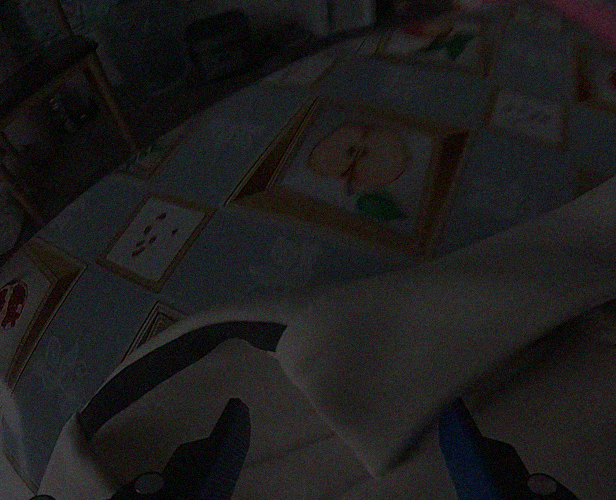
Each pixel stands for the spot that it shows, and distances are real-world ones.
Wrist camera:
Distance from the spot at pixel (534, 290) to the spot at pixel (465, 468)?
0.072m
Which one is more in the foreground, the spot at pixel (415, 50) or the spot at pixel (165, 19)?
The spot at pixel (415, 50)
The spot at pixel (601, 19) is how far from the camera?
0.348m
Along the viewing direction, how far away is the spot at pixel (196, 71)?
1.331m
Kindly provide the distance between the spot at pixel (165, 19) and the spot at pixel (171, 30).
0.057m
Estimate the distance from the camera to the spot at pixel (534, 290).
0.124m
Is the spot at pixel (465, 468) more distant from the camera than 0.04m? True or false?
True
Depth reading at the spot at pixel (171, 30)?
1.284m
